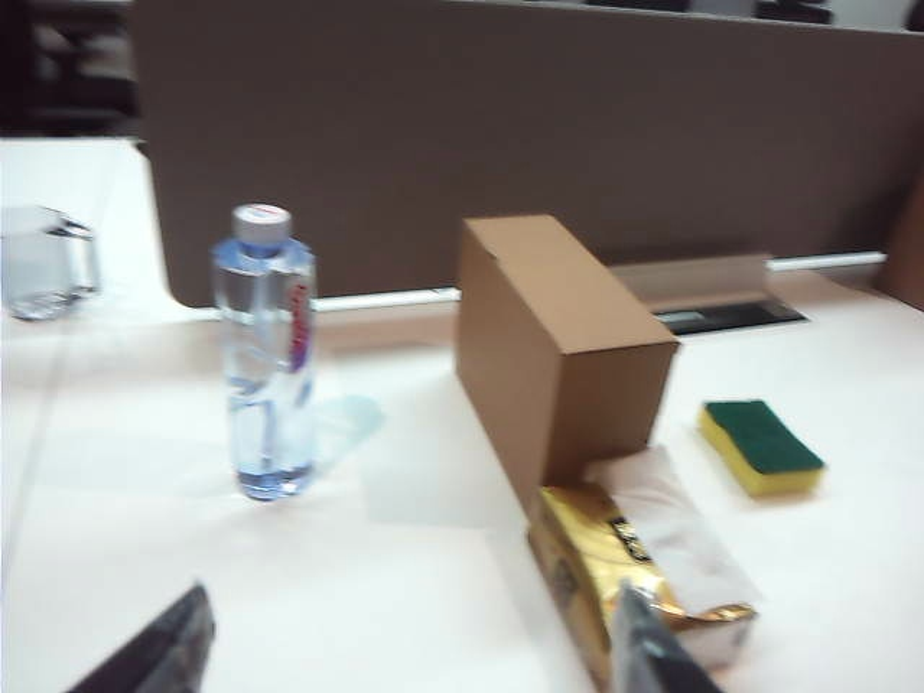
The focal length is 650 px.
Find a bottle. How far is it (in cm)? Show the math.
Location: (270, 363)
Opposite edges: (224, 354), (312, 350)
Size in pixels = √((312 − 224)² + (354 − 350)²) = 88 px
Actual size ≈ 6.0 cm
Distance = focal length × actual size / size in pixels = 650 × 6.0 / 88 = 44.3 cm
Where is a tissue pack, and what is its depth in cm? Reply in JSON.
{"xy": [635, 565], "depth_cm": 42.7}
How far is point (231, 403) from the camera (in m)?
0.492
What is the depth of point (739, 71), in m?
0.783
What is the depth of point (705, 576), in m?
0.438
